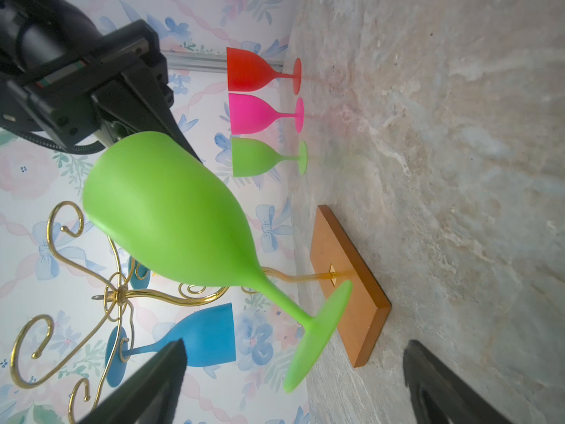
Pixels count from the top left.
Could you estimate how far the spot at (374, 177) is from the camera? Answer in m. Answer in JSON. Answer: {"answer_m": 0.286}
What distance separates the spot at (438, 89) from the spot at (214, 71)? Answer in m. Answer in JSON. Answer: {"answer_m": 0.788}
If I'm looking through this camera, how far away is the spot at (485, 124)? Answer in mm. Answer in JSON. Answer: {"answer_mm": 155}
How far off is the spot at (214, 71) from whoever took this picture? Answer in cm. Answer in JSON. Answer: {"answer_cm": 80.9}
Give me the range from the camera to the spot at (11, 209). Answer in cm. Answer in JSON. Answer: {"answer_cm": 65.2}
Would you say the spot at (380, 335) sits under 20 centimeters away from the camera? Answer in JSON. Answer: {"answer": false}
